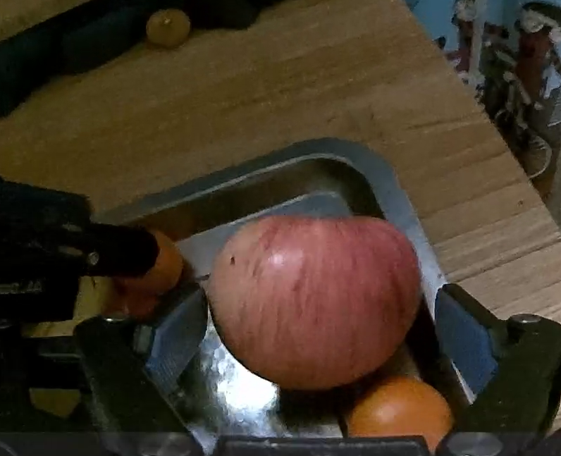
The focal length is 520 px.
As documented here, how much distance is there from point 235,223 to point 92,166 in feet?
0.342

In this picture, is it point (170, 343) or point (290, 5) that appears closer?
point (170, 343)

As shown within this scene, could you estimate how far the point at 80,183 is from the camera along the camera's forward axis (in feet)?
0.927

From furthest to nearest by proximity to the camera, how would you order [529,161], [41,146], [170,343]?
[529,161] → [41,146] → [170,343]

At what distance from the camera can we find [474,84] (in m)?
0.549

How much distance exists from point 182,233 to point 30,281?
0.125 metres

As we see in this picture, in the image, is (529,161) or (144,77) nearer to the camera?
(144,77)

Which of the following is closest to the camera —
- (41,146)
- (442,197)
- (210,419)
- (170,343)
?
(170,343)

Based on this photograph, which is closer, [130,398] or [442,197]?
[130,398]

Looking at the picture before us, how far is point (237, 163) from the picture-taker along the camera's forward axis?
0.261 m

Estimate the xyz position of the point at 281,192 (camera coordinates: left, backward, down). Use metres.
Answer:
(0.000, -0.238, -0.016)

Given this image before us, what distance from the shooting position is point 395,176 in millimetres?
217

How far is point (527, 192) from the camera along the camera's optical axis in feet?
0.687

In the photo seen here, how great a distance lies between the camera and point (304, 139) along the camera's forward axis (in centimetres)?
25.8

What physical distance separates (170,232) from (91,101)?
13.5 centimetres

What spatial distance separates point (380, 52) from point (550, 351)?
231 millimetres

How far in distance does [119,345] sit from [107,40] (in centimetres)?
29.2

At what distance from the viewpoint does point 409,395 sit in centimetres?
15.6

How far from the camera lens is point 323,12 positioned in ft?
1.018

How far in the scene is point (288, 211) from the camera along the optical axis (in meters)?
0.236

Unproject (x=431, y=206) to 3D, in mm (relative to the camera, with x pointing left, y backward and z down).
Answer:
(-64, -219, -9)

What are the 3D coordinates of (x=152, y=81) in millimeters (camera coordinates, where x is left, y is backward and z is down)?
(81, -315, -90)

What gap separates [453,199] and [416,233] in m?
0.032
